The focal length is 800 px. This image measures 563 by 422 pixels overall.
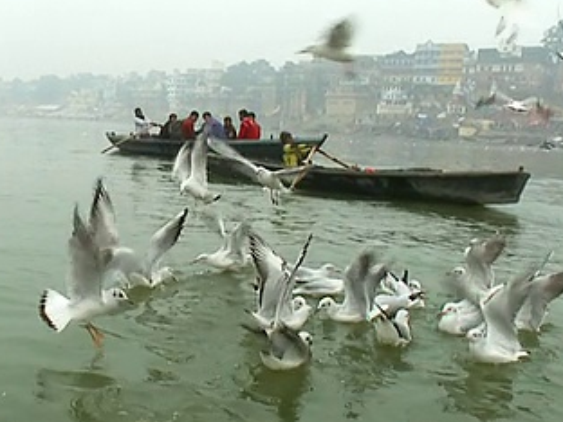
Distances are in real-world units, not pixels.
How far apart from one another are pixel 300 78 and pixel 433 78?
42.9ft

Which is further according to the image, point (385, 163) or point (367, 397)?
point (385, 163)

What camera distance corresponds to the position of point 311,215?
1710 cm

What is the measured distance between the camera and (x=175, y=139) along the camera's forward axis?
2765cm

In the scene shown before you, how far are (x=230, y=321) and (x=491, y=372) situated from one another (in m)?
2.66

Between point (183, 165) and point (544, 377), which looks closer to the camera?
point (544, 377)

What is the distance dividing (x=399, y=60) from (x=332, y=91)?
26.7 metres

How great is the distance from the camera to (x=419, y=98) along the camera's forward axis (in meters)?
60.8

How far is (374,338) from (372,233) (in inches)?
277

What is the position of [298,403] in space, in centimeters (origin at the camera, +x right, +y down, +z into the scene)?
(13, 156, 658)

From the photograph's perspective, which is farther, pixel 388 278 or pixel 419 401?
pixel 388 278

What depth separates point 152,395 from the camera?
640 centimetres

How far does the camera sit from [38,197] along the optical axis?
60.4 ft

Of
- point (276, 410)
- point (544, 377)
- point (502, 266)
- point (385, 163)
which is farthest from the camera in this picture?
point (385, 163)

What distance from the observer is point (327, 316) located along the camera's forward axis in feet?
28.4

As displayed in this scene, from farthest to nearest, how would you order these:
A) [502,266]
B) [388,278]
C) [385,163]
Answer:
[385,163] > [502,266] > [388,278]

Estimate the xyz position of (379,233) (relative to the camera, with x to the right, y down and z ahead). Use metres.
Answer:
(1.80, 0.42, 15.19)

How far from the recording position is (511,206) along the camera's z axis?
2148cm

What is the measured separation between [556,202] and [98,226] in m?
19.8

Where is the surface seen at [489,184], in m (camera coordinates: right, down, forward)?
(4.83, -0.62, 19.48)

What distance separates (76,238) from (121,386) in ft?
4.26

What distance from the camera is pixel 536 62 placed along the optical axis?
65717mm

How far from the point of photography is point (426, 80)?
63245mm
